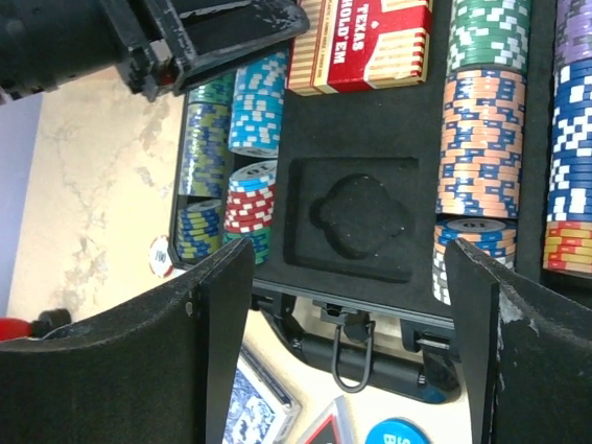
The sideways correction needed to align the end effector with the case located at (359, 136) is 0.5 cm right.
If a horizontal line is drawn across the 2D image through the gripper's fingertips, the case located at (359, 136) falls above it.
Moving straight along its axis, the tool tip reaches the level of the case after 11.1 cm.
